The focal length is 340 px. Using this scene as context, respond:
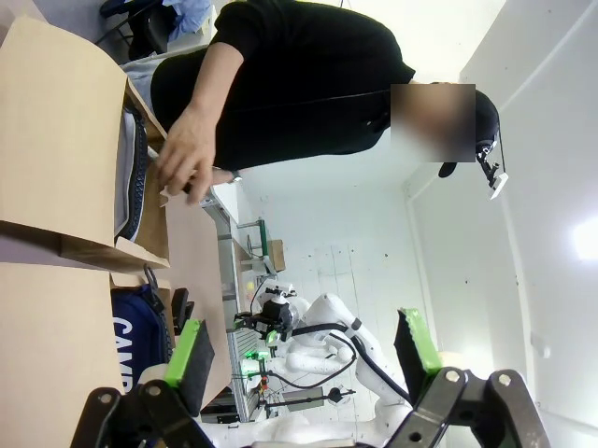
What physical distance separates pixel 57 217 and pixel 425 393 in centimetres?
30.9

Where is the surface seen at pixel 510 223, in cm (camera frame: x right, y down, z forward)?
(155.2, -4.0, 215.5)

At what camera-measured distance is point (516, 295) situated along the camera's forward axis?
6.873ft

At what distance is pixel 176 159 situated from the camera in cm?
48.9

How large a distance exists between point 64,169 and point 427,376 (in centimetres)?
33.0

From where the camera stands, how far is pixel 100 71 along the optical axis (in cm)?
32.1

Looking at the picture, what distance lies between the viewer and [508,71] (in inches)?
75.92

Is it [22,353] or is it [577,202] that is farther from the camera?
[577,202]

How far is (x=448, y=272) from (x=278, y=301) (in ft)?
8.823

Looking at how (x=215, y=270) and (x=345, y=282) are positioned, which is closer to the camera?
(x=215, y=270)

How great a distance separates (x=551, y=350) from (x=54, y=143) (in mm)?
2522

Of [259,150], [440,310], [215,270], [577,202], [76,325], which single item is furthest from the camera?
[440,310]

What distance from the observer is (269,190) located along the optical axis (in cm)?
383.8

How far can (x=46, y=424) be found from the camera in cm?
18.9

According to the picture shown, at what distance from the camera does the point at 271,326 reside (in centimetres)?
83.3

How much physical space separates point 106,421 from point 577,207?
7.225 ft

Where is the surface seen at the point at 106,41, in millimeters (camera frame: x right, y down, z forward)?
(-1142, -1112, 1564)

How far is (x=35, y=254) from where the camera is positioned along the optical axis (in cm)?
29.2

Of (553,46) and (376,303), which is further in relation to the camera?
(376,303)

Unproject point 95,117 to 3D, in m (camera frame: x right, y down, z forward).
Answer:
(-0.225, -0.124, 0.316)

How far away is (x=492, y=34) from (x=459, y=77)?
1.929 ft

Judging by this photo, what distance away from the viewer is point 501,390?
7.9 centimetres

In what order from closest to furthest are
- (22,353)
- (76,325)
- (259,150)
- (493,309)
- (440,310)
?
(22,353), (76,325), (259,150), (493,309), (440,310)
